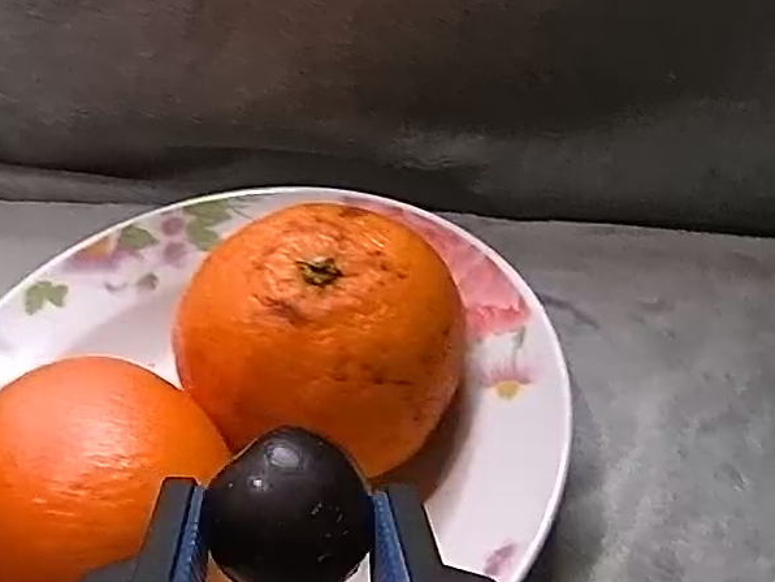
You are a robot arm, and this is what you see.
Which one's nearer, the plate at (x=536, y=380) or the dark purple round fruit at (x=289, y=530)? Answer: dark purple round fruit
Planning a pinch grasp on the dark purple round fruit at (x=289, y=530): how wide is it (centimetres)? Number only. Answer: 2.6
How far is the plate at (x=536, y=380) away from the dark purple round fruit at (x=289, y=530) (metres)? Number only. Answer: 0.095
